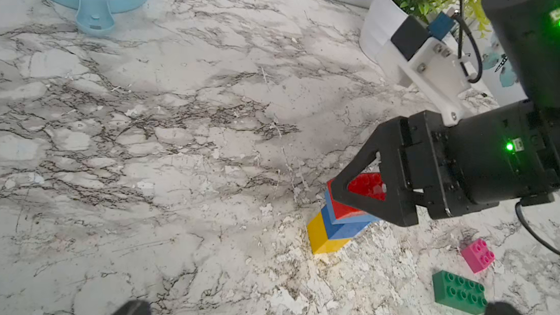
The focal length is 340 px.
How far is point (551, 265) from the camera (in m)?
0.54
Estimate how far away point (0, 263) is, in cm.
26.4
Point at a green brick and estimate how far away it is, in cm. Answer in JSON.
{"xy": [460, 294], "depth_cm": 40.4}
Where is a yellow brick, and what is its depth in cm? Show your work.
Location: (321, 245)
Endpoints: (307, 225), (337, 250)
Span in the image = sqrt((337 - 307)^2 + (250 - 225)^2) = 39 px
True span: about 4.1 cm
Distance = focal length * true span / span in the image = 340 * 4.1 / 39 = 35.7 cm
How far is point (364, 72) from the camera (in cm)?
62.7
